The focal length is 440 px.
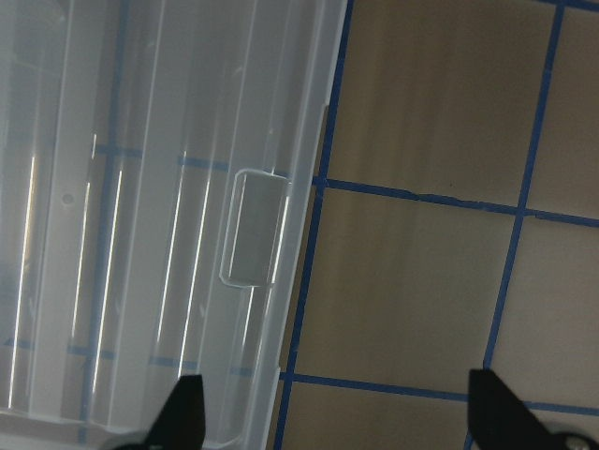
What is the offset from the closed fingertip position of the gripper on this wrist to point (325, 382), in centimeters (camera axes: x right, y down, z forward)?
(1.7, 13.4, 36.8)

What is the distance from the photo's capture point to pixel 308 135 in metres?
0.337

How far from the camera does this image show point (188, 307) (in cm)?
50.9

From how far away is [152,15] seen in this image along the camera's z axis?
462 millimetres

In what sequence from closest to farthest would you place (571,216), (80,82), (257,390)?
(257,390) < (80,82) < (571,216)

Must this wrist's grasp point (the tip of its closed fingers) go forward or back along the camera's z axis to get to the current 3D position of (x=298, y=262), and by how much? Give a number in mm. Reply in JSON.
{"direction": "forward", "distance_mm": 350}

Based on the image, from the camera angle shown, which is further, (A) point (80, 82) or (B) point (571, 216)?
(B) point (571, 216)

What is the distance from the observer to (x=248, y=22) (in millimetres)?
467

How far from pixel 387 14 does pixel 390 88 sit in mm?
78

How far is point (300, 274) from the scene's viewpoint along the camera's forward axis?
50.9cm

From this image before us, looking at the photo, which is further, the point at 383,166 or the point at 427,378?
the point at 427,378

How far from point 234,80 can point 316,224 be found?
183 millimetres

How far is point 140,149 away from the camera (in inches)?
18.97

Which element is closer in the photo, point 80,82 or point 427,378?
point 80,82

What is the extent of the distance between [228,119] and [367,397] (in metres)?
0.367

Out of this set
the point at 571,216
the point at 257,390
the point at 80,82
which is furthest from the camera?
the point at 571,216

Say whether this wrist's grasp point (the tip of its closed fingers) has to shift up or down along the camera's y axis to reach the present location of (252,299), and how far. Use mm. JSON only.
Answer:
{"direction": "down", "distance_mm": 28}

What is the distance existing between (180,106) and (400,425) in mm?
460

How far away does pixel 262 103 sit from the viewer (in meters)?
0.479

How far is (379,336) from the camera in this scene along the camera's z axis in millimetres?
522

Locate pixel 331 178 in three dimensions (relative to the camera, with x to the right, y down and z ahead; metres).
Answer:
(0.034, -0.053, 0.494)

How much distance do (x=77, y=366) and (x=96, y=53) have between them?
356 millimetres

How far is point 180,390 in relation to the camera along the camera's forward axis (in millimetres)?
133

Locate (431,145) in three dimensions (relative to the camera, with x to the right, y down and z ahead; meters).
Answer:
(0.147, -0.089, 0.492)

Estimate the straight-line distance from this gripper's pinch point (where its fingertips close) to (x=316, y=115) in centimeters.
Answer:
22.1

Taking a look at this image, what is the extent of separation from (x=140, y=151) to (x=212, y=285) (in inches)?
6.72

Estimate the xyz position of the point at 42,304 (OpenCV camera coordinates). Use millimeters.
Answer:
(-299, 91, 501)
